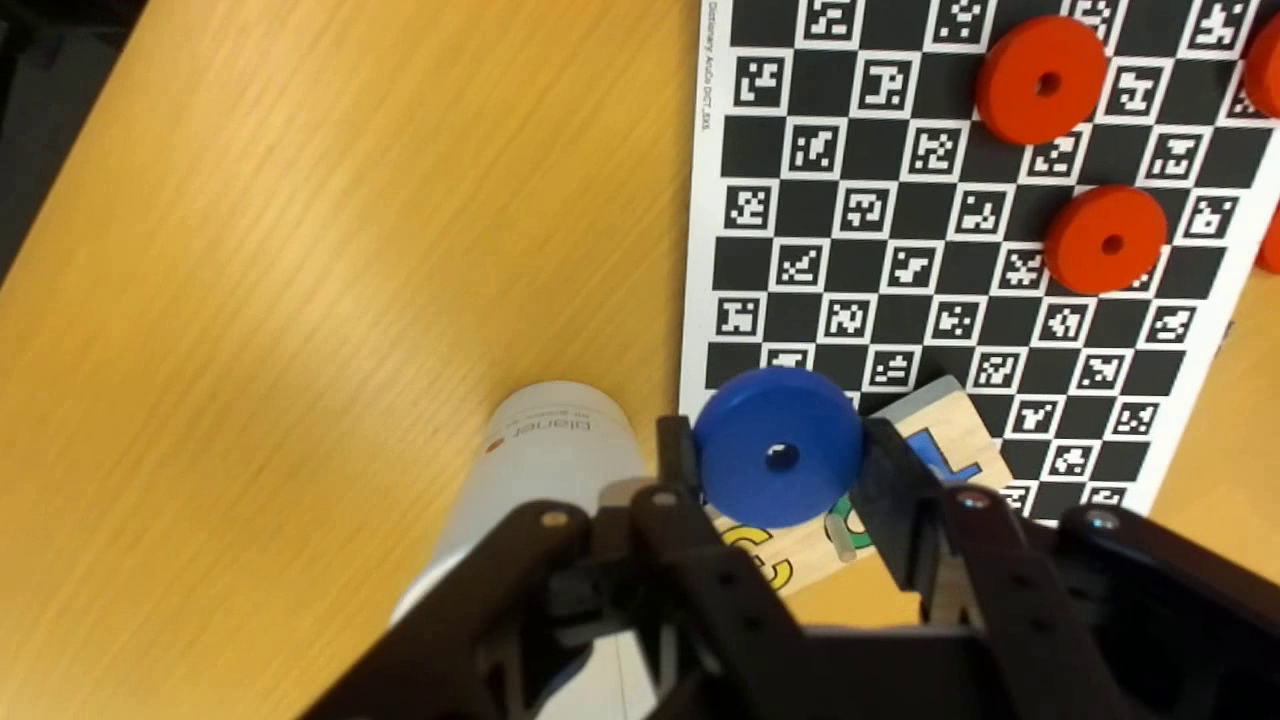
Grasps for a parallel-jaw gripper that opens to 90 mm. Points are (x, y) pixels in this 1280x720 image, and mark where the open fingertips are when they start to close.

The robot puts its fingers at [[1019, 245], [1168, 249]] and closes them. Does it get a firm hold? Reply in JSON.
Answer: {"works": true}

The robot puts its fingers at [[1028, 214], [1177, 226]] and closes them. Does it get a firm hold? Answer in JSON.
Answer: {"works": true}

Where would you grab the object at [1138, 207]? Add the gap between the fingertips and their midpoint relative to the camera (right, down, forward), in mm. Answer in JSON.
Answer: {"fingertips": [[1042, 309], [1157, 157]], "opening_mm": 59, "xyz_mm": [156, -44, 252]}

